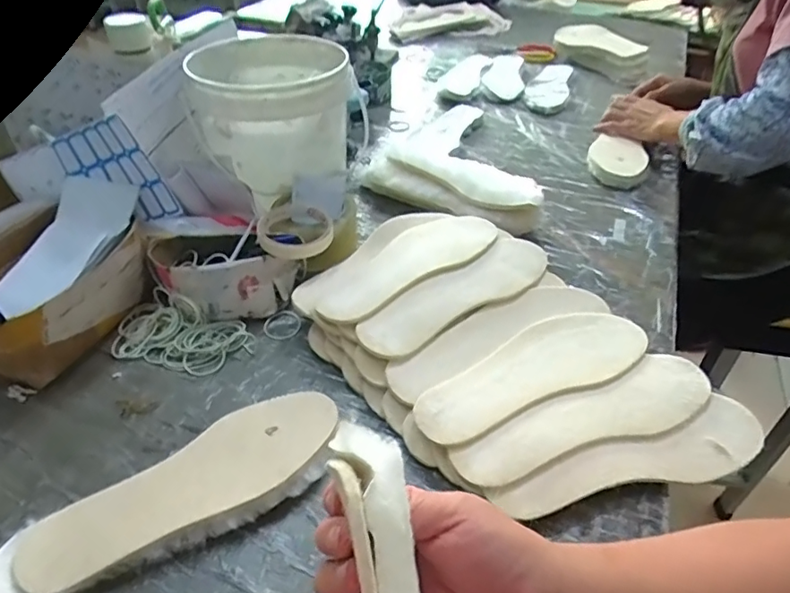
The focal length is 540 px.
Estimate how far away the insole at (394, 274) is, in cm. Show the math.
Opposite edges: (303, 314), (480, 218)
Real span ≈ 23.1 cm
Span in the image = √((480 − 303)² + (314 − 218)²) = 201 px
Depth = focal length × real span ÷ span in the image = 540 × 23.1 ÷ 201 = 62.1 cm
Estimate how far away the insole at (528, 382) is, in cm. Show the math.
Opposite edges: (414, 422), (638, 325)
Real span ≈ 23.5 cm
Span in the image = √((638 − 414)² + (422 − 325)²) = 244 px
Depth = focal length × real span ÷ span in the image = 540 × 23.5 ÷ 244 = 52.0 cm
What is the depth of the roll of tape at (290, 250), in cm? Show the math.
Opposite edges: (256, 230), (334, 230)
Real span ≈ 9.0 cm
Span in the image = 334 − 256 = 78 px
Depth = focal length × real span ÷ span in the image = 540 × 9.0 ÷ 78 = 62.3 cm
